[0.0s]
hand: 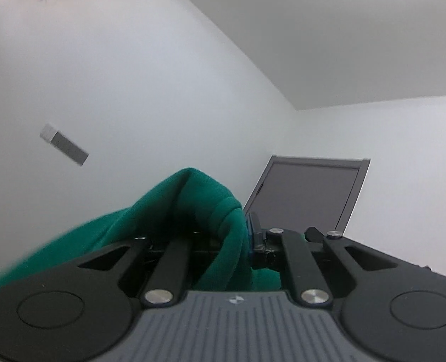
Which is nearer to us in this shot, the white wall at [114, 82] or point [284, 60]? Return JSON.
{"estimate": "white wall at [114, 82]"}

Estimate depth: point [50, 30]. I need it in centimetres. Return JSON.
{"estimate_cm": 122}

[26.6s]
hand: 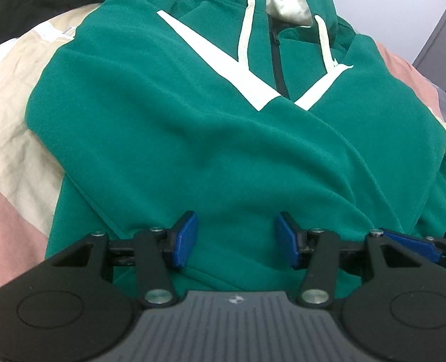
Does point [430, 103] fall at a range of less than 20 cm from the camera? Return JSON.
{"estimate": false}

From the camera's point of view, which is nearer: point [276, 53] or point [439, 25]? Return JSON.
{"estimate": "point [276, 53]"}

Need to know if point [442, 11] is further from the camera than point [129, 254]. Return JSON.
{"estimate": true}

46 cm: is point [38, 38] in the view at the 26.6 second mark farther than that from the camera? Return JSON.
{"estimate": false}

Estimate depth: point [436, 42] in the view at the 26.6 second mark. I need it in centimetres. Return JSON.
{"estimate_cm": 107}

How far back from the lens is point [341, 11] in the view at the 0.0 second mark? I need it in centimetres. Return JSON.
{"estimate_cm": 123}

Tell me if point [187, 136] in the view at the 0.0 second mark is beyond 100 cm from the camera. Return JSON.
{"estimate": true}

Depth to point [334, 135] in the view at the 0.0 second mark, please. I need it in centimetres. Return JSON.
{"estimate_cm": 192}

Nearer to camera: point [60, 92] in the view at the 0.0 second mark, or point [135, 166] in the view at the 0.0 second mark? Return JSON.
{"estimate": "point [60, 92] in the view at the 0.0 second mark"}

